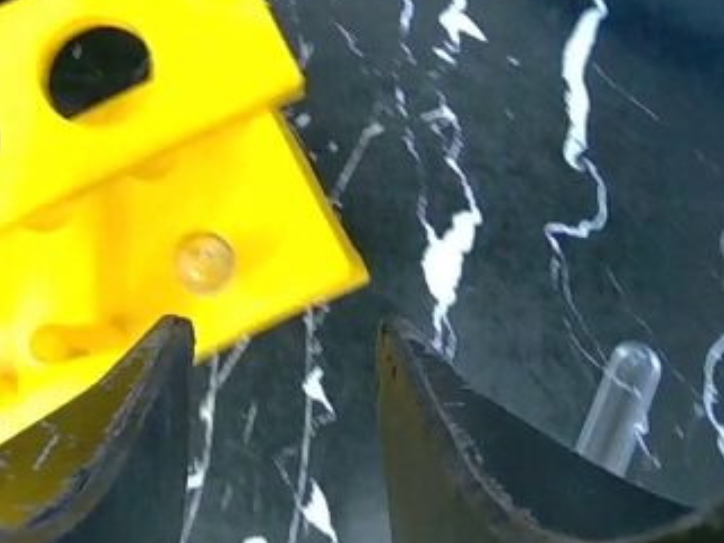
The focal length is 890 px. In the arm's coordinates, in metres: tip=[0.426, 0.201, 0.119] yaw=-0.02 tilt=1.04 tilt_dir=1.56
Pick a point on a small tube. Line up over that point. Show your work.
Small tube: pixel (614, 424)
Going straight down, the gripper lands at: (295, 363)
Offset right in the image ≈ 0.090 m
Offset up in the image ≈ -0.018 m
Image right, in the arm's axes = (cos(yaw), sin(yaw)) = (cos(-0.02), sin(-0.02)) = (1.000, -0.020)
Image up, in the arm's axes = (-sin(yaw), cos(yaw)) = (0.020, 1.000)
Move = offset right × image right + offset up × image up = 0.090 × (1.000, -0.020) + (-0.018) × (0.020, 1.000) = (0.090, -0.020) m
Goal = tip + move = (0.426, 0.201) + (0.090, -0.020) = (0.516, 0.181) m
Length of the move = √(0.090² + (-0.020)²) = 0.092 m
Lined up to begin with (within 0.02 m)? 0.092 ≥ 0.02, so no
